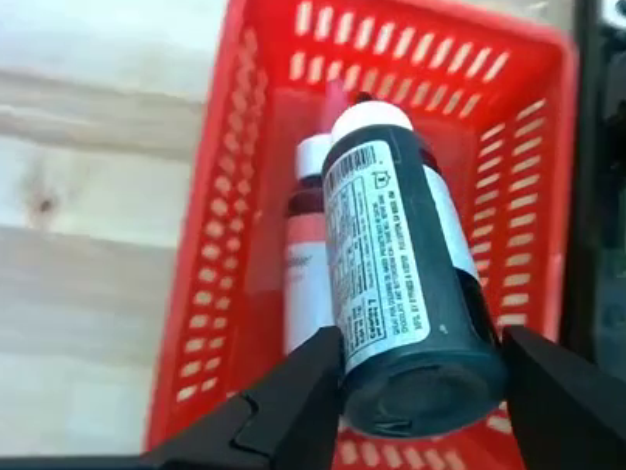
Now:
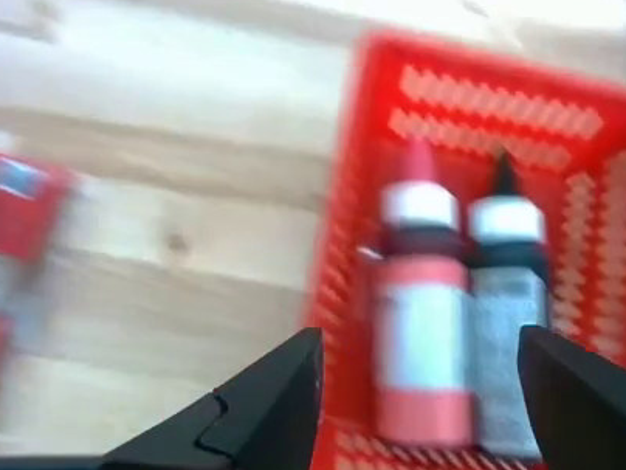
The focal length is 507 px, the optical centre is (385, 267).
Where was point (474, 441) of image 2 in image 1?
hidden
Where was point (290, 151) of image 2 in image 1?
[174, 98]
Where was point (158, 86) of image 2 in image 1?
[10, 20]
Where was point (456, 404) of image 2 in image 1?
hidden
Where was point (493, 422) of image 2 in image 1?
hidden
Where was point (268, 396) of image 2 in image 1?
on the gripper
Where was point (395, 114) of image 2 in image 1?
[287, 53]
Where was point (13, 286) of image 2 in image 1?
out of view
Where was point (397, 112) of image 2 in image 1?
[289, 52]
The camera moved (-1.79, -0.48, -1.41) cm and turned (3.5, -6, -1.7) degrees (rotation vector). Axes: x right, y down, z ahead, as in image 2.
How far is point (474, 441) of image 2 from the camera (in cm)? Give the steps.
Same point in image 1: hidden, so can't triangulate
Depth by eye: about 18.0 cm
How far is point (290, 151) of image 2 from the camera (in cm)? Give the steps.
Same point in image 1: (174, 98)
Lens distortion: small
Corrected for the turn = (174, 98) rotated by (-3.5, 6, 1.7) degrees = (241, 132)
Parallax in x = 241 - 290 = -49 px
Pixels from centre = 241 - 385 = -144 px
Depth = (focal length * move right - pixels from centre * move ahead) / parallax = (507 * (-1.79) - (-144) * (-1.41)) / (-49) = (-907.53 - 203.04) / (-49) = -1110.57 / (-49) = 22.7 cm
